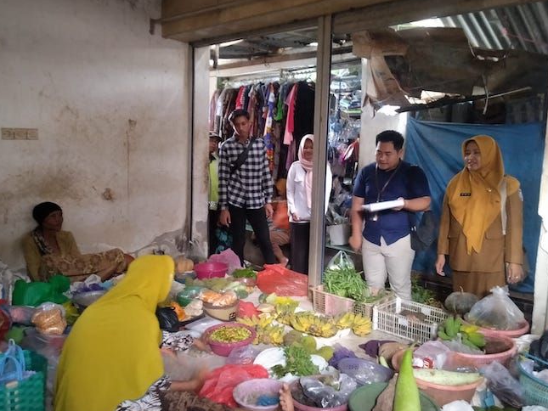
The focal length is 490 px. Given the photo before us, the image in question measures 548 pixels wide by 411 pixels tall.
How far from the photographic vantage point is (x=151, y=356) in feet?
7.88

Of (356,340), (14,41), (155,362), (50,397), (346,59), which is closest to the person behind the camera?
(155,362)

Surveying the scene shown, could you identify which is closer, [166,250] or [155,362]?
[155,362]

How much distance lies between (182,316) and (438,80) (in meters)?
3.12

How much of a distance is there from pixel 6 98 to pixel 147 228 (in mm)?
2051

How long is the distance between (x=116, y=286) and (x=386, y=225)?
2.46 m

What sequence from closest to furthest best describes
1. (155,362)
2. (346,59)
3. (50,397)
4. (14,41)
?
(155,362) < (50,397) < (14,41) < (346,59)

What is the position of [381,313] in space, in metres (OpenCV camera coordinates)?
(0.87, 0.88, 3.97)

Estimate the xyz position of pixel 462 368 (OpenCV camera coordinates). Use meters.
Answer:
(1.17, 1.02, 3.03)

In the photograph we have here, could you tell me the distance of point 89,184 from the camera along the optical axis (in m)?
5.25

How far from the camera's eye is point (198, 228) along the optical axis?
620 cm

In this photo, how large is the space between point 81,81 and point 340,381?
13.0 ft

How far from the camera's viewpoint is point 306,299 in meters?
4.77

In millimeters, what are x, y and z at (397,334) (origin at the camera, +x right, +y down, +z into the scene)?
(973, 1017, 3851)

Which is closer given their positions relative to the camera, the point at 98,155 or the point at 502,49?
the point at 502,49

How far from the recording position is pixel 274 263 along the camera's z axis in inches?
225

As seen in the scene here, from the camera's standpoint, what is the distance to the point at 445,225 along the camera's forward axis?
13.2 ft

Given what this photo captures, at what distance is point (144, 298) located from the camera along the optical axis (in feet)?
8.28

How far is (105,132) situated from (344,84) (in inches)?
111

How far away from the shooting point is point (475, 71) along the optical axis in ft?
14.3

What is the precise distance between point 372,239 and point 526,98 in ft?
5.88

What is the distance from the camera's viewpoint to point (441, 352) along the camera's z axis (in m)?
3.10
